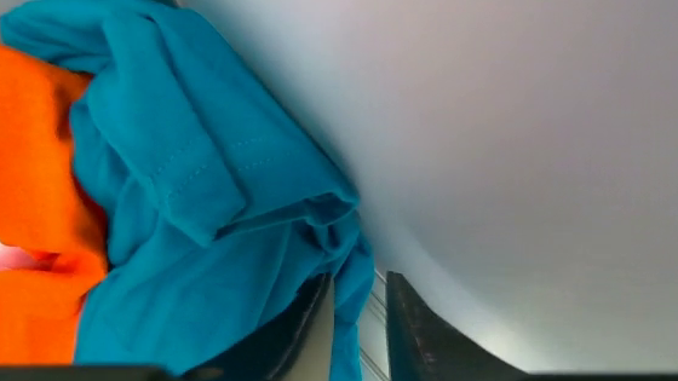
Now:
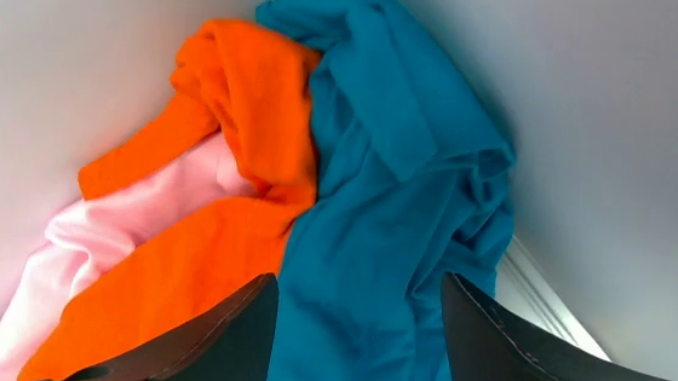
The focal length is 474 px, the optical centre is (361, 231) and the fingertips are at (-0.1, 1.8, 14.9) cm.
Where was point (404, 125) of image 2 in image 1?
[192, 176]
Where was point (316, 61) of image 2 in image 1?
[80, 87]
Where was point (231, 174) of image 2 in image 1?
out of view
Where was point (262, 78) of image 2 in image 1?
out of view
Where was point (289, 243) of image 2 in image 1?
[81, 325]
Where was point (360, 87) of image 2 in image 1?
[122, 126]
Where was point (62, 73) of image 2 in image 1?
out of view
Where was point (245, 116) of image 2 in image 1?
out of view
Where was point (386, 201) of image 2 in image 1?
[198, 264]
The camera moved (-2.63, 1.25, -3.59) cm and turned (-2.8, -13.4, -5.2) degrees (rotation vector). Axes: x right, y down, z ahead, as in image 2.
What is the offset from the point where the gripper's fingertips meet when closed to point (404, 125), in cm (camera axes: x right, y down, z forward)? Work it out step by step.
Same point in image 1: (192, 176)
Lens distortion: small
With the camera's turn undone = (192, 176) rotated by (2.8, 13.4, 5.2) degrees = (315, 146)
Parallax in x = 315 - 404 = -89 px
Pixels from centre = 315 - 361 = -46 px
Depth = (focal length * move right - pixels from centre * move ahead) / parallax = (474 * (-2.63) - (-46) * (-3.59)) / (-89) = (-1246.62 - 165.14) / (-89) = -1411.76 / (-89) = 15.9 cm
Right of the camera = (x - centre x) * depth / focal length = (404 - 361) * 15.9 / 474 = 1.4 cm
Down from the camera = (y - centre y) * depth / focal length = (125 - 231) * 15.9 / 474 = -3.6 cm
From the fingertips = (right, down, depth) - fingertips = (1.4, -3.6, 15.9) - (-0.1, 1.8, 14.9) = (1.5, -5.4, 1.0) cm
Between the fingers? no
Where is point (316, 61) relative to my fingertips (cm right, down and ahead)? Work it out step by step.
Same point in image 1: (80, 87)
Lens distortion: small
With the camera's turn undone = (80, 87) rotated by (2.8, 13.4, 5.2) degrees = (224, 58)
Parallax in x = 224 - 316 = -92 px
Pixels from centre = 224 - 361 = -137 px
Depth = (focal length * move right - pixels from centre * move ahead) / parallax = (474 * (-2.63) - (-137) * (-3.59)) / (-92) = (-1246.62 - 491.83) / (-92) = -1738.45 / (-92) = 18.9 cm
Right of the camera = (x - centre x) * depth / focal length = (316 - 361) * 18.9 / 474 = -1.8 cm
Down from the camera = (y - centre y) * depth / focal length = (61 - 231) * 18.9 / 474 = -6.8 cm
From the fingertips = (right, down, depth) - fingertips = (-1.8, -6.8, 18.9) - (-0.1, 1.8, 14.9) = (-1.7, -8.6, 4.0) cm
Between the fingers? no
